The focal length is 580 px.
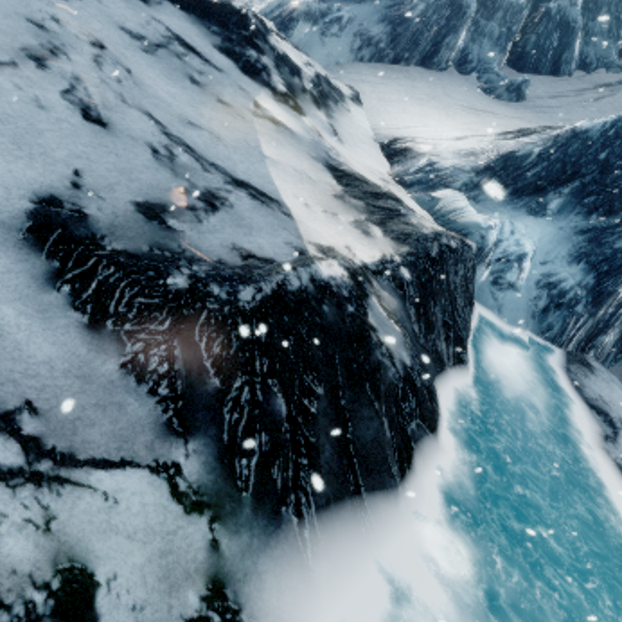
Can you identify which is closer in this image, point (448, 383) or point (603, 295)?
point (448, 383)

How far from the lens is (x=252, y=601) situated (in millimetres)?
4943

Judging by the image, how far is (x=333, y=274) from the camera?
813 cm

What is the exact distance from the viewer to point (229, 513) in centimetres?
517

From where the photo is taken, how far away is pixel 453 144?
2008 centimetres

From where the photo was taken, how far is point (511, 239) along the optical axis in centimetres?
1629

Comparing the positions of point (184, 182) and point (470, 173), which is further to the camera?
point (470, 173)

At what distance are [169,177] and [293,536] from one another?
4675 millimetres

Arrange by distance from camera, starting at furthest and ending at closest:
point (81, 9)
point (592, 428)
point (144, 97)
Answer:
point (592, 428)
point (81, 9)
point (144, 97)

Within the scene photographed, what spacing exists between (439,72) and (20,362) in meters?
25.8

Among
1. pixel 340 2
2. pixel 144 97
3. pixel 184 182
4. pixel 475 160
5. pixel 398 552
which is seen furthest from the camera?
pixel 340 2

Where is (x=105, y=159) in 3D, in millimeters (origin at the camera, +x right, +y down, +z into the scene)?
(-2722, -2006, 7065)

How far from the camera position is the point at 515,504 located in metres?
9.71

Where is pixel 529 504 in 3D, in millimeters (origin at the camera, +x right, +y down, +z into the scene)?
(3172, 2788, 10027)

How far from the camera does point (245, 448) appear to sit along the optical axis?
218 inches

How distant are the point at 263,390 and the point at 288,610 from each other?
1807 millimetres

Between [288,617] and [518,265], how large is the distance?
1242 cm

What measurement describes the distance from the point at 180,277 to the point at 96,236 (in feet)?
3.41

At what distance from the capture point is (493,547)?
8.49 m

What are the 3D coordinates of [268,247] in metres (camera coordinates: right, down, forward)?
(-0.60, -0.89, 7.70)

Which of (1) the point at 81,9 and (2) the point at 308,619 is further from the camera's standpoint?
(1) the point at 81,9

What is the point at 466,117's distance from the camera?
23129 mm

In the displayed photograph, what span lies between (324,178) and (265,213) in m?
4.18
